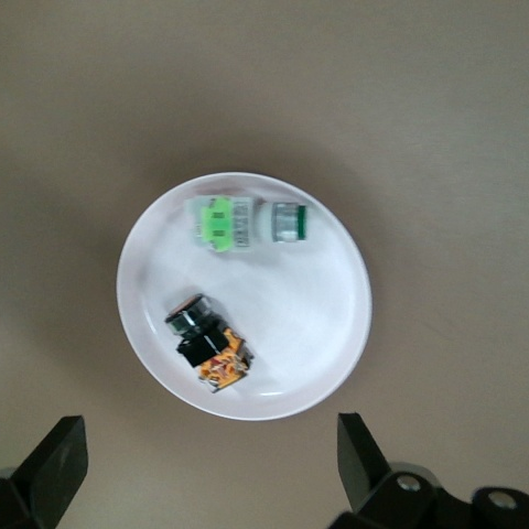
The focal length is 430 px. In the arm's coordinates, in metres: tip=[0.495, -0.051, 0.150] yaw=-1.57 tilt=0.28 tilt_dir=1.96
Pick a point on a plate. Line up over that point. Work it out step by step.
Plate: at (297, 298)
Where the gripper would land: (278, 301)
Error right in the image ≈ 0.014 m
Error up in the image ≈ 0.004 m
Image right, in the arm's axes = (cos(yaw), sin(yaw)) = (cos(-1.57), sin(-1.57)) = (0.001, -1.000)
Image up, in the arm's axes = (-sin(yaw), cos(yaw)) = (1.000, 0.001)
Move = error right · image right + error up · image up = 0.014 · (0.001, -1.000) + 0.004 · (1.000, 0.001) = (0.004, -0.014) m
Goal = tip + move = (0.495, -0.051) + (0.004, -0.014) = (0.499, -0.065) m
Length of the move = √(0.004² + (-0.014)²) = 0.015 m
Lined up before the move (within 0.02 m)? 0.015 < 0.02, so yes
